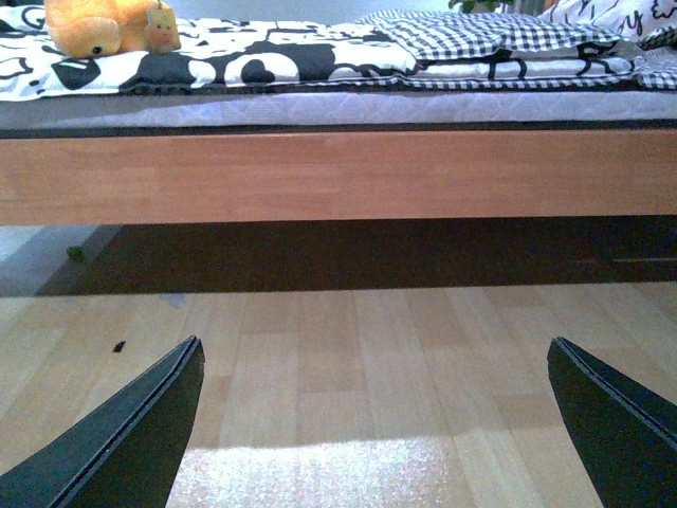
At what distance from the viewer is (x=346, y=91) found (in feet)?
2.464

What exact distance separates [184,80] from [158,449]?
76.8 cm

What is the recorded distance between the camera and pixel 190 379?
0.092 m

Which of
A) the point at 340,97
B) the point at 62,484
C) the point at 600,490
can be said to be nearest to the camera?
the point at 62,484

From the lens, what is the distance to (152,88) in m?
0.717

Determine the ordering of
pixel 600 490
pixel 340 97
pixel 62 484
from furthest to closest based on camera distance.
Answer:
pixel 340 97 → pixel 600 490 → pixel 62 484

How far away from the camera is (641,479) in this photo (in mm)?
74

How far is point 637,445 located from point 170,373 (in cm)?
8.9

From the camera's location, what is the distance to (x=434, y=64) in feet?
2.541

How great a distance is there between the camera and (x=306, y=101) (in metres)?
0.745

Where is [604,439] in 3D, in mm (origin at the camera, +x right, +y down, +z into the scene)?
(52, 36, 82)

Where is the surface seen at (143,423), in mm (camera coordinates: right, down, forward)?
(-35, 29, 74)

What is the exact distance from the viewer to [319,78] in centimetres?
75.0

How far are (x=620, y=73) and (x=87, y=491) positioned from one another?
1.009 meters

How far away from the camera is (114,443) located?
0.068 m

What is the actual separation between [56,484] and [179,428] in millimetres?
29

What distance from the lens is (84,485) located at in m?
0.061

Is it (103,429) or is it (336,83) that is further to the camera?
(336,83)

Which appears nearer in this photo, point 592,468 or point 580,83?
point 592,468

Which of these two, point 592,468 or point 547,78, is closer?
point 592,468

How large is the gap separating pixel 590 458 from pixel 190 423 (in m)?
0.085

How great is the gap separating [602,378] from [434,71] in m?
0.783

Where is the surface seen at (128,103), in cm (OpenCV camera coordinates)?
(-36.4, -26.9, 72.2)
